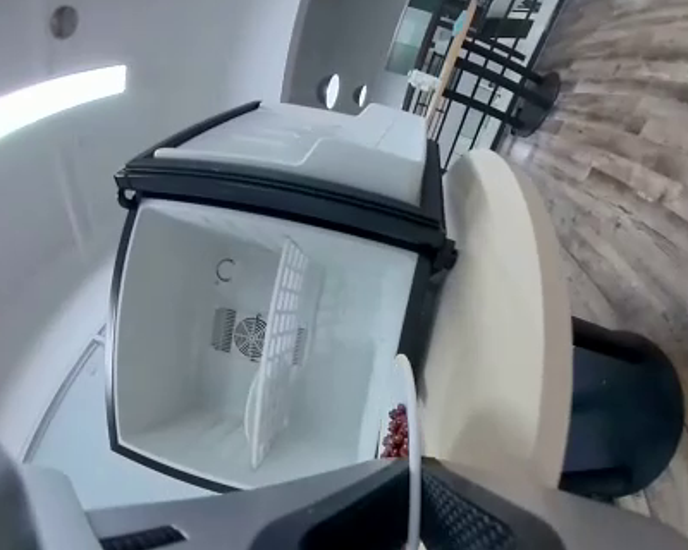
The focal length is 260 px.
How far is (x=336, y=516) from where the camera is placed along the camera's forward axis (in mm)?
53

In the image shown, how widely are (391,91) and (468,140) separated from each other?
1.37 meters

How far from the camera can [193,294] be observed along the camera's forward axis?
546 mm

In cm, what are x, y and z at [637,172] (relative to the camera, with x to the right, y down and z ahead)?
(105.8, -48.7, 60.0)

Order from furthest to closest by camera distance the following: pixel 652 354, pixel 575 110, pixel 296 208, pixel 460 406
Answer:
1. pixel 575 110
2. pixel 652 354
3. pixel 296 208
4. pixel 460 406

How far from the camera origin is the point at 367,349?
0.52 m

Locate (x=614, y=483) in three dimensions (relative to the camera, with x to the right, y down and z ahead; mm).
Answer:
(688, 533, 293)

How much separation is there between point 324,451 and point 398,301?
324 mm

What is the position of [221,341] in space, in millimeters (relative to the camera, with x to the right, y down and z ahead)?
(-270, 132, 556)

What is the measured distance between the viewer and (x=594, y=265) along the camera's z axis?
753 mm

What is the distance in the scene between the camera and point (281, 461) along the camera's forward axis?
37.9cm

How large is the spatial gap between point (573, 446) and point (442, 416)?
0.87m

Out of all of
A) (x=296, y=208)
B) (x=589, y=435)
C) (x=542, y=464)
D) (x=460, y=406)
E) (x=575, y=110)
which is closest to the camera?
(x=542, y=464)

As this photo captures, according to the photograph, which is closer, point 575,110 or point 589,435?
point 589,435

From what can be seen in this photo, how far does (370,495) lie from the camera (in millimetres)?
64

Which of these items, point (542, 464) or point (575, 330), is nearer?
point (542, 464)

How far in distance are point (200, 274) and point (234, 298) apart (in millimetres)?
89

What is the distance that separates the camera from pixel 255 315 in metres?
0.56

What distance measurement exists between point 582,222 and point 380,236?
1158 mm

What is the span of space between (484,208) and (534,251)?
0.14 metres

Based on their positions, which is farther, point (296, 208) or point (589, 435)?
point (589, 435)

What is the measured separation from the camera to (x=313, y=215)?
0.33 m

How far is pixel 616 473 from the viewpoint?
0.31 m
